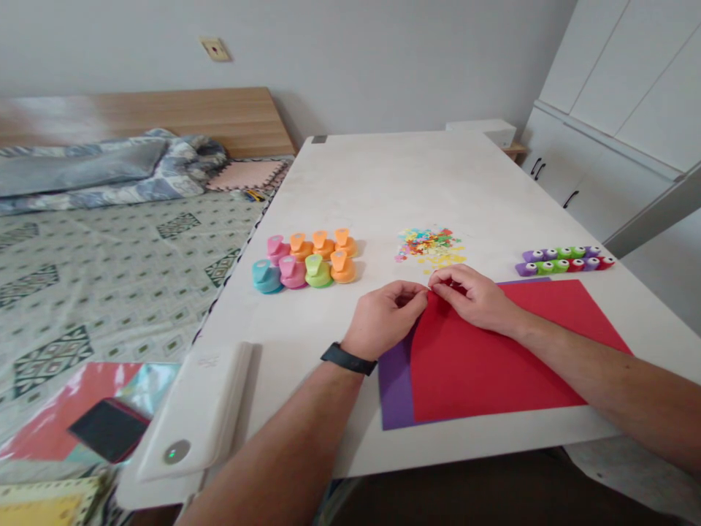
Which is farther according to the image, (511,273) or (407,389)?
(511,273)

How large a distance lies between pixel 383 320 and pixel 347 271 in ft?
0.532

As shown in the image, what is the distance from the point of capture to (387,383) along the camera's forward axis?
0.287 m

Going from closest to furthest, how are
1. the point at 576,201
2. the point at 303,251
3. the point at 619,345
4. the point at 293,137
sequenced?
the point at 619,345
the point at 303,251
the point at 576,201
the point at 293,137

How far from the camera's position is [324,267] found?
413 mm

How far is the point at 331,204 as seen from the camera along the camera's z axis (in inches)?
23.50

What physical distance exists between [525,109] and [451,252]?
5.116 feet

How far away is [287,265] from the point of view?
41.5 centimetres

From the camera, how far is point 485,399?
0.773 ft

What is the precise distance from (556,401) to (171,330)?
0.988 meters

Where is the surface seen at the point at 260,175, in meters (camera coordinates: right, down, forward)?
(-0.437, -0.593, 1.346)

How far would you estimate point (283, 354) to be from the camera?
0.362 m

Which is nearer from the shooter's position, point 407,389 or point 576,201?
point 407,389

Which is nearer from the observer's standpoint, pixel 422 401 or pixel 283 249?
pixel 422 401

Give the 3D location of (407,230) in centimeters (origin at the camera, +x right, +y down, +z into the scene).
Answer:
(12.1, -9.2, 47.4)

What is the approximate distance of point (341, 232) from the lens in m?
0.443

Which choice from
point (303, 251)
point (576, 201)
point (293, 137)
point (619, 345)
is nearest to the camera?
point (619, 345)

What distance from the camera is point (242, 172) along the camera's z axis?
4.614ft

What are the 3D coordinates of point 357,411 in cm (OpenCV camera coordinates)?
(1.0, 23.0, 28.1)

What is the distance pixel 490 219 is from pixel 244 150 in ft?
5.724

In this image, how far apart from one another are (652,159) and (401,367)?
1141mm

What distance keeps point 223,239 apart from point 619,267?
1.279m

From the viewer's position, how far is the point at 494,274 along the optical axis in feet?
1.144
